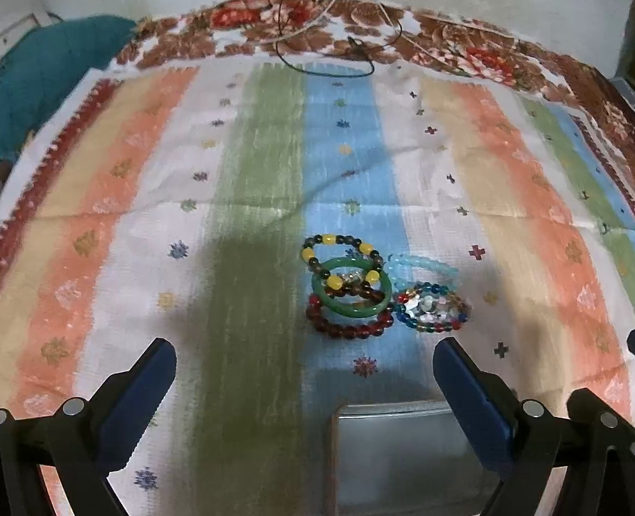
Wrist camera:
1. What depth does the camera see the point at <153, 57> at?
about 22.0 inches
2. What depth does the camera see the point at <123, 34> at?
about 22.2 inches
3. What depth does the camera see the point at <414, 348> at?
about 10.7 inches
